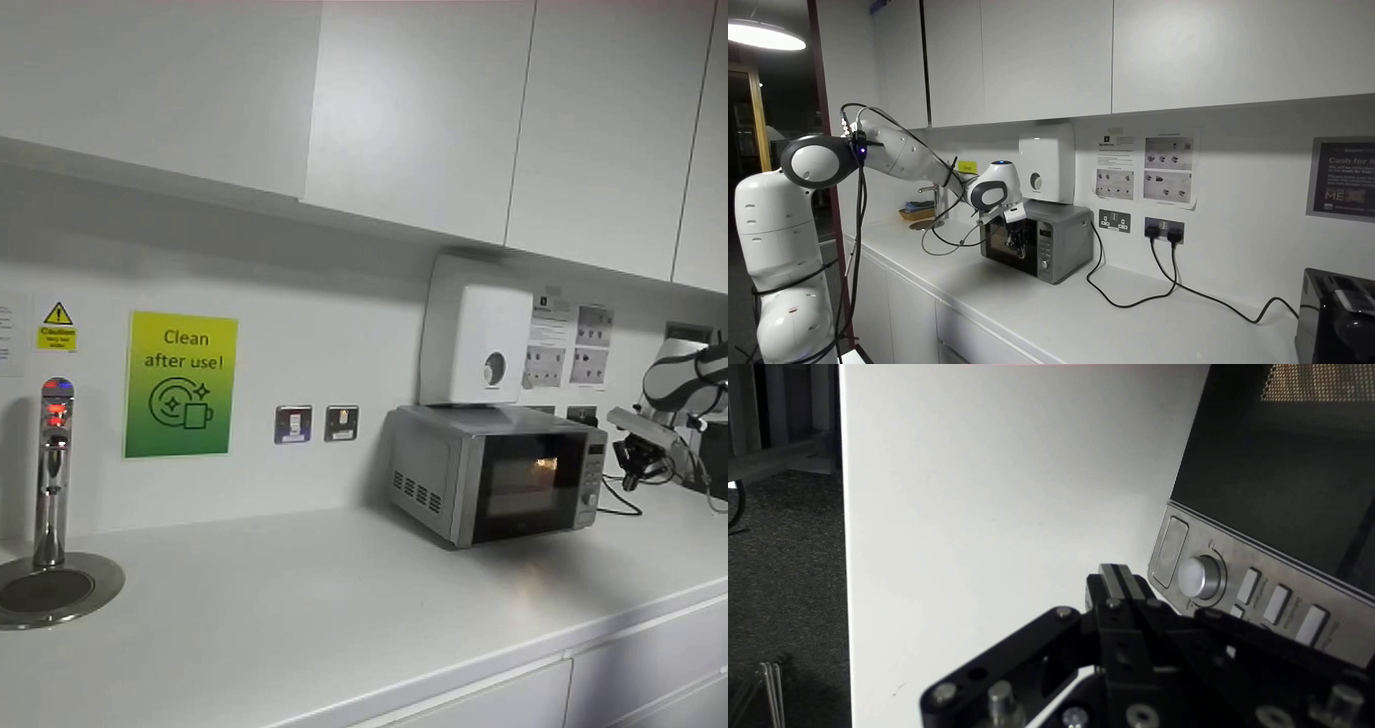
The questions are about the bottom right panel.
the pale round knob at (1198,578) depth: 24.8 cm.
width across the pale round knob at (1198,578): 3.3 cm.
